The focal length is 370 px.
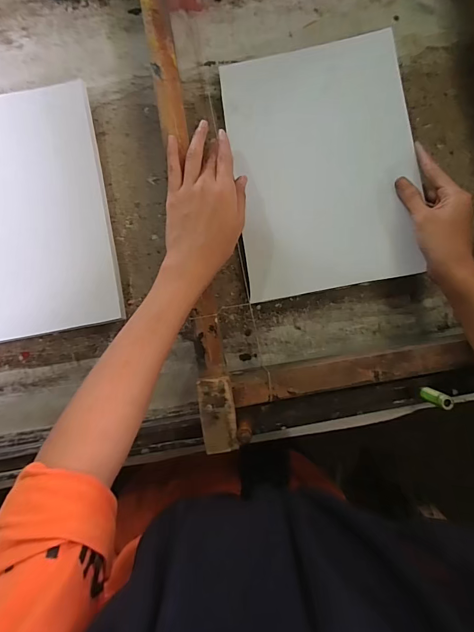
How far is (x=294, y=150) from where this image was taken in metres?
0.40

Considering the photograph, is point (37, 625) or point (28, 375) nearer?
point (37, 625)

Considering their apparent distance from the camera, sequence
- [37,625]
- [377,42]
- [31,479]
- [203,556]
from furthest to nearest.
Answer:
[377,42], [31,479], [203,556], [37,625]

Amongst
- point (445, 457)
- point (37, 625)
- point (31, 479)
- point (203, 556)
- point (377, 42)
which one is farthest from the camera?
point (445, 457)

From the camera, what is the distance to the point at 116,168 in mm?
410

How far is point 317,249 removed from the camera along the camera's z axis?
1.308 ft

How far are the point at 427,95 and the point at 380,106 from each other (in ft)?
0.30

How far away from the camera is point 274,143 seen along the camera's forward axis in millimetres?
397

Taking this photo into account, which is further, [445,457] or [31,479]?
[445,457]

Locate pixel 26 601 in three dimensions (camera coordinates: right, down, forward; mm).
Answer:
(-108, 144, 207)

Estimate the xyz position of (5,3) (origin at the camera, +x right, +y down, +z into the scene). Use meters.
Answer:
(-0.274, -0.374, 0.400)

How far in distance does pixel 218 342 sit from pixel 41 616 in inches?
8.86

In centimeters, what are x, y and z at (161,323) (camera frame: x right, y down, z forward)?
(-6.4, 0.2, 31.6)

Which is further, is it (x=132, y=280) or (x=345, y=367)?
(x=132, y=280)

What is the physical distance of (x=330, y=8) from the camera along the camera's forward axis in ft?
1.32

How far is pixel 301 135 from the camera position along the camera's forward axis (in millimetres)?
396

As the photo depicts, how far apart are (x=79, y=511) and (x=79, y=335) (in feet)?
0.68

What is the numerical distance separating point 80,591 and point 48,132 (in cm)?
41.2

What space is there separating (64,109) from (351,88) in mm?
318

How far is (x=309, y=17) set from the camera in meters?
0.40

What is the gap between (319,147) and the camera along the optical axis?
39.3cm

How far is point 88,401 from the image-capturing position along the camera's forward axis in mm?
292
